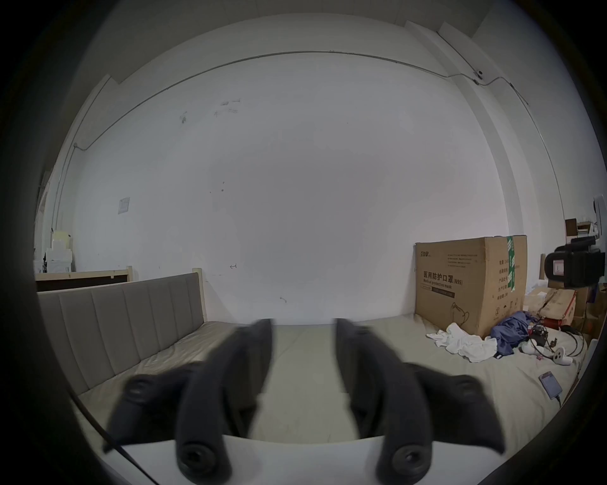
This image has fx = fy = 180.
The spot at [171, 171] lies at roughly 121 cm from the camera.
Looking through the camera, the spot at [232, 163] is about 119 cm away.
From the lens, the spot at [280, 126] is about 119 cm away.
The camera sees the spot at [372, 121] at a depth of 116 cm.
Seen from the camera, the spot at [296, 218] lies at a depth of 115 cm.
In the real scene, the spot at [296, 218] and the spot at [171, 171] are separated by 121 cm, point to point.
